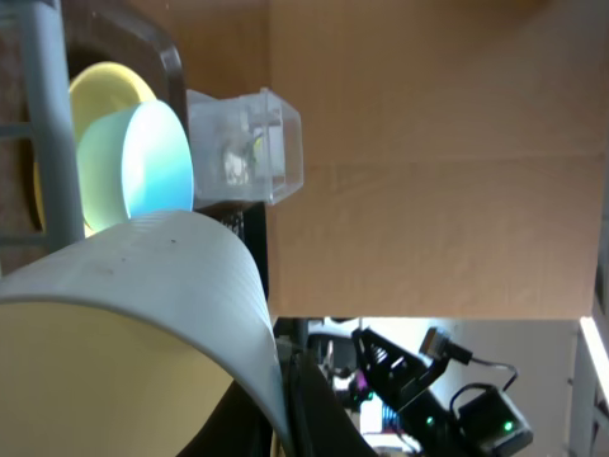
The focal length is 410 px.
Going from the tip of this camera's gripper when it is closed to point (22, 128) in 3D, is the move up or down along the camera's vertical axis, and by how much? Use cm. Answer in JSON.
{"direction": "up", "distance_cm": 6.9}

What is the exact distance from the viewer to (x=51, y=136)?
13.8cm

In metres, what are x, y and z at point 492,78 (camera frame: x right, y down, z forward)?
(0.443, -0.355, 1.001)

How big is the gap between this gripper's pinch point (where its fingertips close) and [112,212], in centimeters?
21.9

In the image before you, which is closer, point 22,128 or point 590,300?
point 22,128

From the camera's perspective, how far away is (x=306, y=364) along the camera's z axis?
85 millimetres

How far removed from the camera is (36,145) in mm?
139

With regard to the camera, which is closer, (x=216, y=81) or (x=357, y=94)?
(x=216, y=81)

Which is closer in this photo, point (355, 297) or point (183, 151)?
point (183, 151)

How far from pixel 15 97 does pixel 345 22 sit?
0.92 m

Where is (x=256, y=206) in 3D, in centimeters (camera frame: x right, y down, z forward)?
(-8.6, -3.9, 72.9)

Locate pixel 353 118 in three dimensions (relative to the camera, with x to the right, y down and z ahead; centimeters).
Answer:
(11.8, -27.0, 102.7)

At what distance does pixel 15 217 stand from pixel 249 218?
1.656 ft

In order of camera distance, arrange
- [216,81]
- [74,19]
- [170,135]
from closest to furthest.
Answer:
[74,19] < [170,135] < [216,81]

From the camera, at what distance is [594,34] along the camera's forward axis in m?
0.97

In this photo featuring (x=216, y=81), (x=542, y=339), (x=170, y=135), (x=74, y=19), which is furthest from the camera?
(x=542, y=339)

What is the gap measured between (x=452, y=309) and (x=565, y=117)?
528 mm

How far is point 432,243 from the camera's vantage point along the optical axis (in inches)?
41.60

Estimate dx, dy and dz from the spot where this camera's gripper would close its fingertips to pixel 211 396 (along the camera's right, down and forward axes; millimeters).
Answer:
(-24, 24, 44)

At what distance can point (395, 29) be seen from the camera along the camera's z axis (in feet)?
3.27

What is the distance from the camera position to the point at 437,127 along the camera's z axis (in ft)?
3.35

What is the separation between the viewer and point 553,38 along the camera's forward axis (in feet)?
3.22

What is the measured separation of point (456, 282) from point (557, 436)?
3.62 metres

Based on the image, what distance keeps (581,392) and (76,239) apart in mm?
4440

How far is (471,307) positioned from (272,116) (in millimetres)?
826

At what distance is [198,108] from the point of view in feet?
1.57

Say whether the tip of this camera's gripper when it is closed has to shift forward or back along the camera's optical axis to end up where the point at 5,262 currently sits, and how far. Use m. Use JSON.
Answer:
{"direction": "forward", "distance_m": 0.057}
